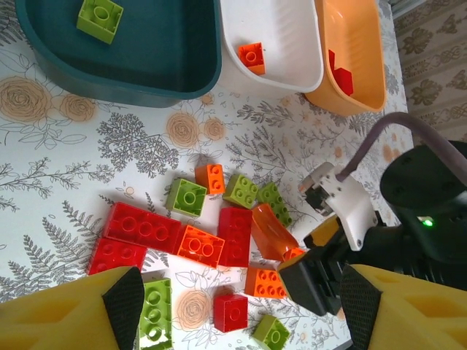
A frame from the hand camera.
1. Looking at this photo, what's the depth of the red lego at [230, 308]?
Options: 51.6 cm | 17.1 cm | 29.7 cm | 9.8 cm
29.7 cm
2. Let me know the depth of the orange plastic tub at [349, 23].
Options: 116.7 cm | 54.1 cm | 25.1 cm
54.1 cm
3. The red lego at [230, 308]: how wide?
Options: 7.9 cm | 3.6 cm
3.6 cm
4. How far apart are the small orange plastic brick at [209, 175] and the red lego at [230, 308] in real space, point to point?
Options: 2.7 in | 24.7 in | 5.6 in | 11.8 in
5.6 in
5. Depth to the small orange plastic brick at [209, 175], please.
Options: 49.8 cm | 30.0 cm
30.0 cm
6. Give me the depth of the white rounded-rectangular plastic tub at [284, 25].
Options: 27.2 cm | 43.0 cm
43.0 cm
